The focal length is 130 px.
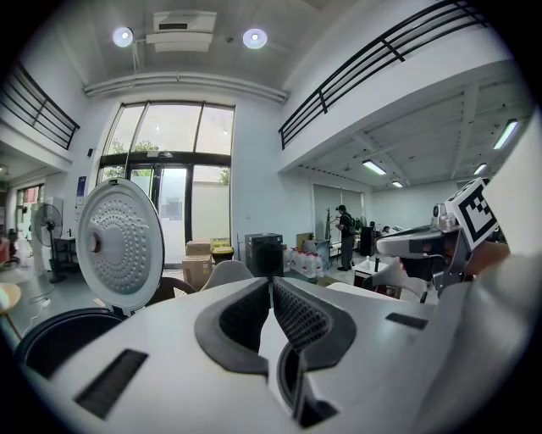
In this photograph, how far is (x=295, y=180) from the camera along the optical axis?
4654 mm

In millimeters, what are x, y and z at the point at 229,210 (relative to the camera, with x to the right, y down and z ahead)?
(-1287, -183, 3866)

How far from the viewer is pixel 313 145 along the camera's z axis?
2558 mm

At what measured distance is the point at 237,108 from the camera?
153.46 inches

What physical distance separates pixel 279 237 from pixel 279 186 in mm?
2120

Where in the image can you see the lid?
[118,245]

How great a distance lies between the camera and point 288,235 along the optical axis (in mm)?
4381

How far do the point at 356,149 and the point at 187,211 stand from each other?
16.904 ft

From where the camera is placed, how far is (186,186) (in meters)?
3.406

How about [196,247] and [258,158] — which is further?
[258,158]

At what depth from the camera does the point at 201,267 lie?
92.64 inches

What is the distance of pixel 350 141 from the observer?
106.04 inches

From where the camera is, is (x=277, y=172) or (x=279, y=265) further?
(x=277, y=172)

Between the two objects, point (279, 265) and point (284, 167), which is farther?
point (284, 167)

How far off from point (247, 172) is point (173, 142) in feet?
8.959

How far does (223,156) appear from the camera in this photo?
3.875 meters

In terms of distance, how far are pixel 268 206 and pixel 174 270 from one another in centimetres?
338.9

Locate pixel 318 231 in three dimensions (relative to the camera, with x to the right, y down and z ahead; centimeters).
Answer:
(198.4, 63.2, 514.8)
